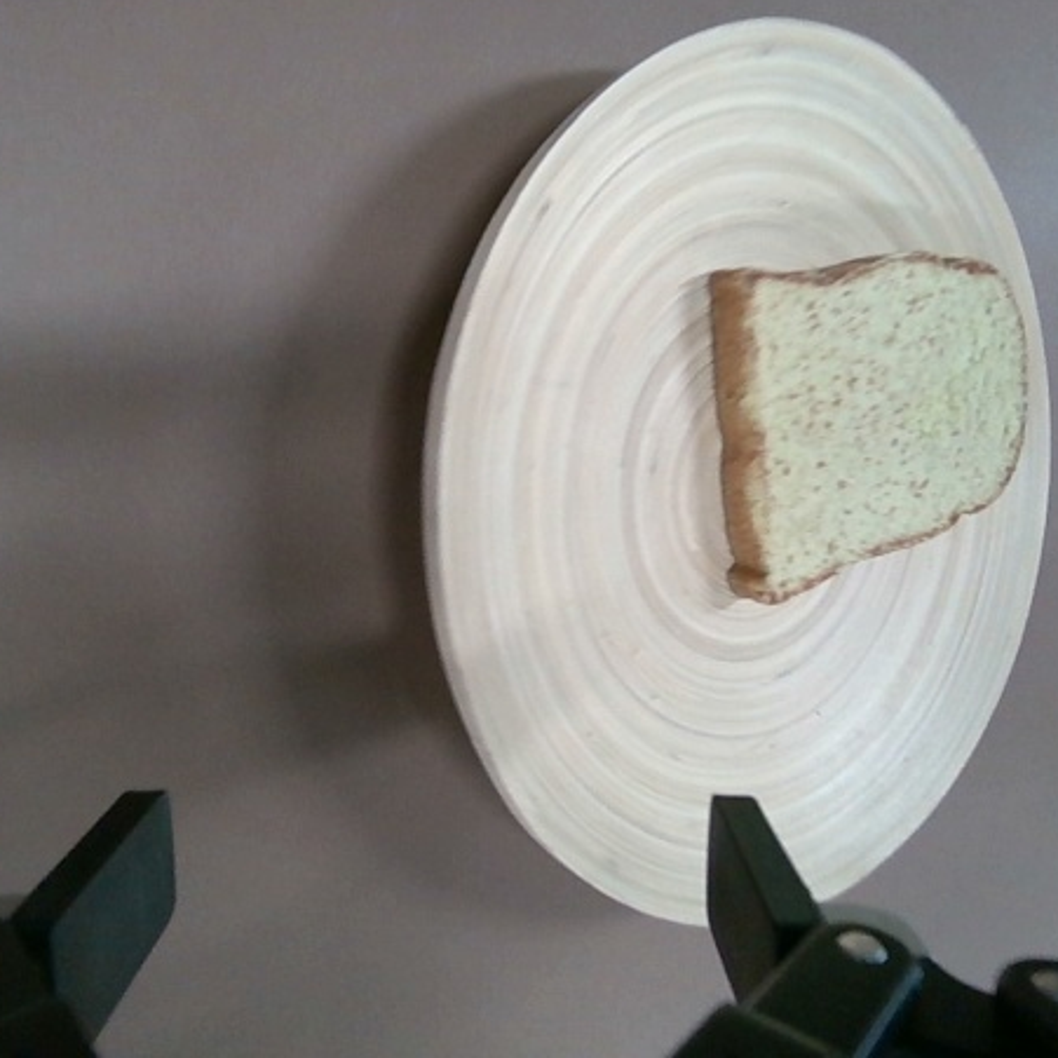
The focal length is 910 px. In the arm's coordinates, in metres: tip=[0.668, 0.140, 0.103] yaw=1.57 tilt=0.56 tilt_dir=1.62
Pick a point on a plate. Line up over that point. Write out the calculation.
Plate: at (627, 693)
Going straight down, the gripper lands at: (260, 712)
Gap right in the image: about 0.117 m
Gap up in the image: about -0.009 m (as if seen from straight overhead; perspective puts the point's pixel above the landing spot)
Image right, in the arm's axes = (cos(yaw), sin(yaw)) = (cos(1.57), sin(1.57)) = (0.001, 1.000)
Image up, in the arm's axes = (-sin(yaw), cos(yaw)) = (-1.000, 0.001)
Move = gap right * image right + gap up * image up = 0.117 * (0.001, 1.000) + (-0.009) * (-1.000, 0.001) = (0.009, 0.117) m
Goal = tip + move = (0.668, 0.140) + (0.009, 0.117) = (0.677, 0.257) m
Length of the move = sqrt(0.009^2 + 0.117^2) = 0.117 m
Lined up before the move (within 0.02 m)? 0.117 >= 0.02, so no
